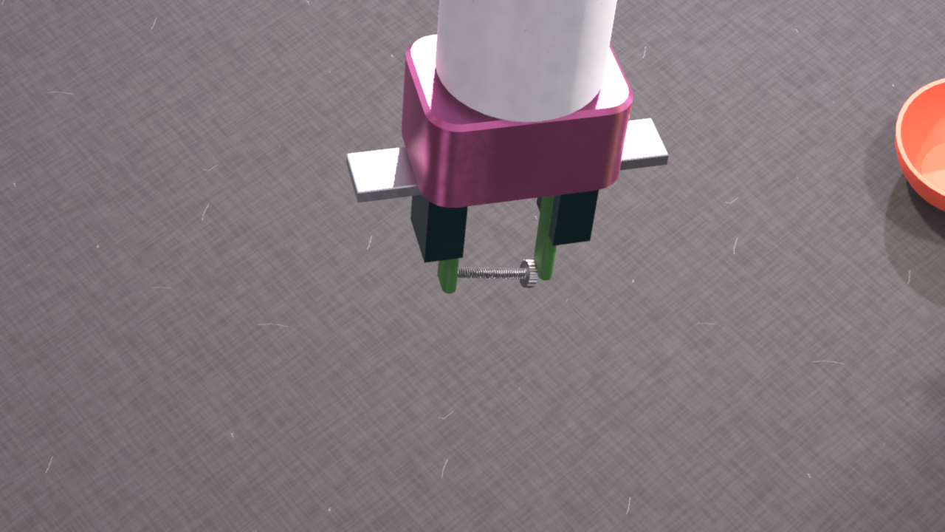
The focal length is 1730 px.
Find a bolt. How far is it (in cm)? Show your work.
Pixel: (521, 273)
Opposite edges: (458, 274), (537, 274)
Span in the image = 537 − 458 = 79 px
Real span ≈ 3.4 cm
Depth = focal length × real span ÷ span in the image = 1730 × 3.4 ÷ 79 = 74.5 cm
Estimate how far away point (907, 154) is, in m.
1.18
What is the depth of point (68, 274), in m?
1.15
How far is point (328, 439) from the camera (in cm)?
108.5
